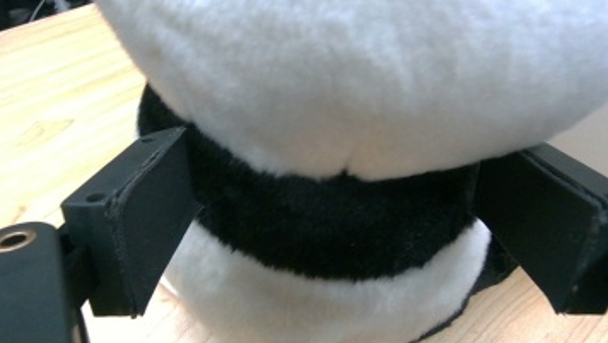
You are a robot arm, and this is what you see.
lens-to-panda at (352, 128) distance (mm): 83
point (345, 340) vs point (479, 99) depth delta (mm): 49
point (373, 263) camera distance (mm): 96
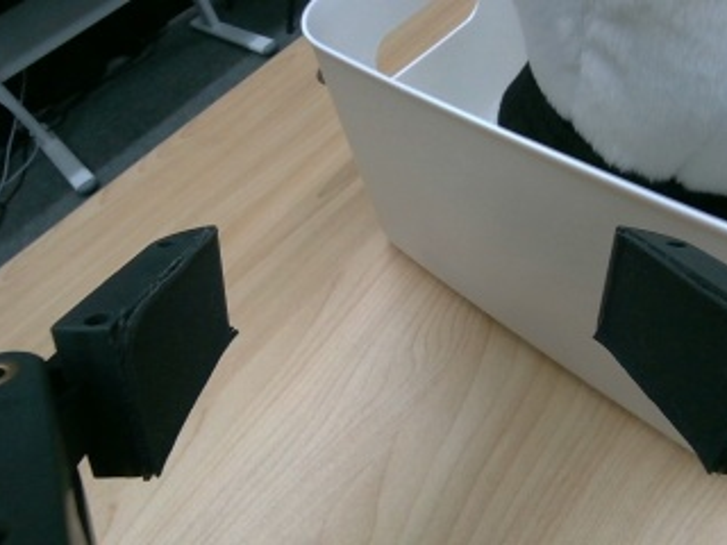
lens-to-bin at (494, 214) distance (mm): 182
point (298, 453) camera distance (mm): 258
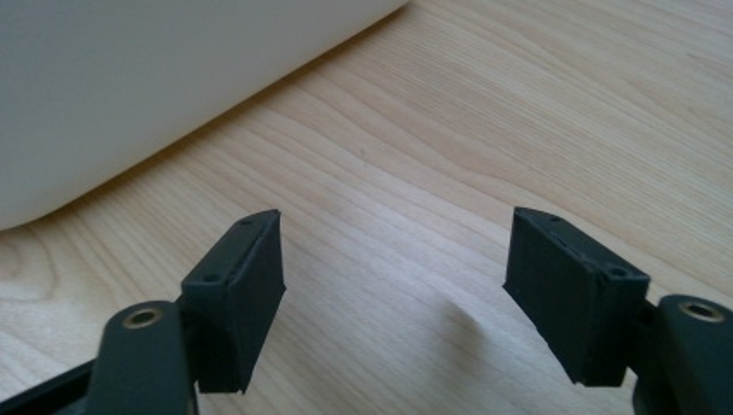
lens-to-white bin at (130, 89) distance (mm): 111
point (329, 80) camera distance (mm): 175
